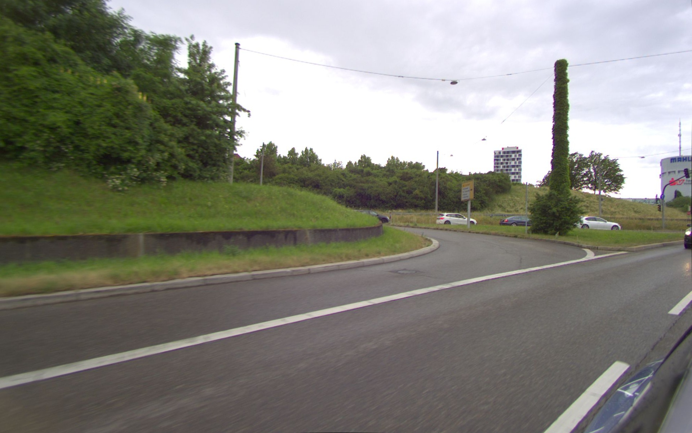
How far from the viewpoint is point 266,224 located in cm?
1134

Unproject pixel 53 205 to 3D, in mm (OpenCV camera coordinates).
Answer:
(-7494, -183, 9324)

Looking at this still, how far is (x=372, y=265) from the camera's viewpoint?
34.2 ft

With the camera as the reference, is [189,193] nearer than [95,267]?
No

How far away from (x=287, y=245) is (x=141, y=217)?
415 centimetres

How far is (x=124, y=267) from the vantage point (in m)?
7.20

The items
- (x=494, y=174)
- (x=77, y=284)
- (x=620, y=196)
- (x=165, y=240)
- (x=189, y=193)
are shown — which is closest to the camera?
(x=77, y=284)

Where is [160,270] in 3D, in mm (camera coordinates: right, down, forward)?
(-3662, 1137, 7264)

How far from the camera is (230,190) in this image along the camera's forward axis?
546 inches

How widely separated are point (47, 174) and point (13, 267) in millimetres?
4842

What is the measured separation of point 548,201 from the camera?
23.6 meters

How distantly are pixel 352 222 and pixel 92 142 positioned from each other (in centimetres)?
901

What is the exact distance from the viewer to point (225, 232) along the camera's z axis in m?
10.1

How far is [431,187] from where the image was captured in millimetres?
64025

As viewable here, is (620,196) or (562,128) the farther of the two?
(620,196)

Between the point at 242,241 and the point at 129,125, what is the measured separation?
18.2 ft

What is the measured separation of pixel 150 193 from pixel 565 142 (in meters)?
25.3

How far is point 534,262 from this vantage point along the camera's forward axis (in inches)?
452

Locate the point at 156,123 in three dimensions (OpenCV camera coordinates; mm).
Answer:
(-6463, -2974, 12510)

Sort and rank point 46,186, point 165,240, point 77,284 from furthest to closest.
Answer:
1. point 46,186
2. point 165,240
3. point 77,284

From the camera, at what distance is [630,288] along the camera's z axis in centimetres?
737

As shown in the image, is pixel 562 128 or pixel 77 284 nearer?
pixel 77 284

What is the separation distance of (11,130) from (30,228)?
15.0 feet
